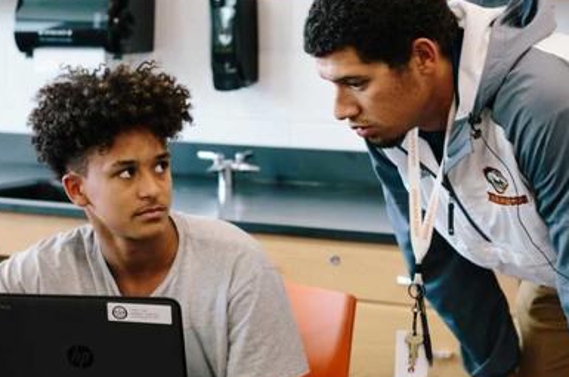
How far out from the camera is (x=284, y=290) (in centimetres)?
223

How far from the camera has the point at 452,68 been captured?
2141mm

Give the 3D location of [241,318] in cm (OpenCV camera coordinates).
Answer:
(-7, 20, 217)

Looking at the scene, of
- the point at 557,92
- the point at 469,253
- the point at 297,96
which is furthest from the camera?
the point at 297,96

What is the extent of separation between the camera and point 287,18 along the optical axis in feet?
13.1

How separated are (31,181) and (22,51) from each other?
1.27 feet

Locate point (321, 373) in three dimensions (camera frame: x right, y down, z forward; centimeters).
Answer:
(6, 31, 236)

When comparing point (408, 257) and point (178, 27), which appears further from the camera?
point (178, 27)

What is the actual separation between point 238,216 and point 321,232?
0.25 meters

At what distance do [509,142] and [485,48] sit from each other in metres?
0.15

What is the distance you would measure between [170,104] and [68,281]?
33cm

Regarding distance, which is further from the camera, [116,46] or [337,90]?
[116,46]

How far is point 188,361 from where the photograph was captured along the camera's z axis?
2.20 m

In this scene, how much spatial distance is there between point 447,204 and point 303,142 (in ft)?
5.58

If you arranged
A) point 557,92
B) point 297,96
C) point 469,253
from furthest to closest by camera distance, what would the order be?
point 297,96 > point 469,253 > point 557,92

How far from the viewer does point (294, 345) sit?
2.19 m

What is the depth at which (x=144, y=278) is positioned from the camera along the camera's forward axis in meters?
2.24

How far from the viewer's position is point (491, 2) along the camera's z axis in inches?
91.9

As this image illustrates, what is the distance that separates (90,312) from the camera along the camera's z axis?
73.5 inches

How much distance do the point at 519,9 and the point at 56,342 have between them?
0.90m

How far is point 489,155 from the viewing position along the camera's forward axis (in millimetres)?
2164

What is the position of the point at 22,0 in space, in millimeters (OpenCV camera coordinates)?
(-769, -552, 4178)

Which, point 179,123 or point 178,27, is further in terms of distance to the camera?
point 178,27
